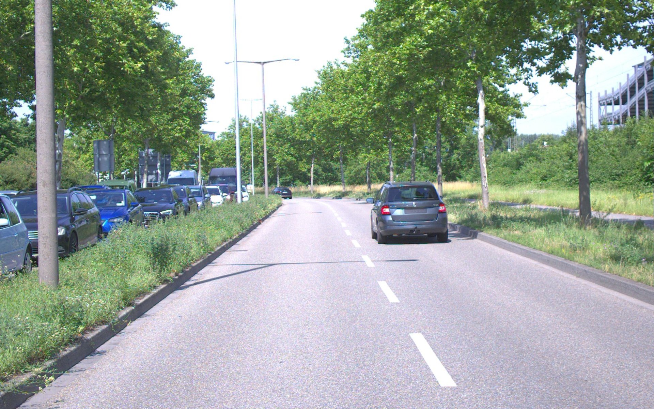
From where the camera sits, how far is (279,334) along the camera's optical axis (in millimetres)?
11390

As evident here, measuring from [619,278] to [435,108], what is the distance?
4395 cm

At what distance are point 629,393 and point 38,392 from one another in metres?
4.14

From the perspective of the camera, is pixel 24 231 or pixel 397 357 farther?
pixel 24 231

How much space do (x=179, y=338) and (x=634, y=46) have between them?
18.8m

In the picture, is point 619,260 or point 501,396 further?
point 619,260

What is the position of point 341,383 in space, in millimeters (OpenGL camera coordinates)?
(126, -1363, -8759)

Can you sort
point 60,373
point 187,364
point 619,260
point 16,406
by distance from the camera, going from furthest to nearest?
point 619,260, point 187,364, point 60,373, point 16,406

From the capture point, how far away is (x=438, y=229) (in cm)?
2626

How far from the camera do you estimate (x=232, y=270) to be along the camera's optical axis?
19.4 m

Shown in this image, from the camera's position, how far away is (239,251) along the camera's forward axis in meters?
24.5

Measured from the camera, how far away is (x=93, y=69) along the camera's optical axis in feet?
166

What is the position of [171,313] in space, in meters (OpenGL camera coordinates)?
(-1.75, -1.28, -13.30)

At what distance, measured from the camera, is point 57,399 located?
321 inches

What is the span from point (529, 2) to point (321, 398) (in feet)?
75.9

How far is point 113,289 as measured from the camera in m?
12.0

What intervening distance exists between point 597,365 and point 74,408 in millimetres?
4148

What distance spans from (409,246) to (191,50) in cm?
4914

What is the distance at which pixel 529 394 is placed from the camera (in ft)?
26.6

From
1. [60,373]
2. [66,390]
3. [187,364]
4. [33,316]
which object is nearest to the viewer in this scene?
[66,390]

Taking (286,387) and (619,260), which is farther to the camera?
(619,260)

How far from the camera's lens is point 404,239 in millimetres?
27368

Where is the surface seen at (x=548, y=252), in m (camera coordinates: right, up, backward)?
(4.01, -0.92, -20.93)
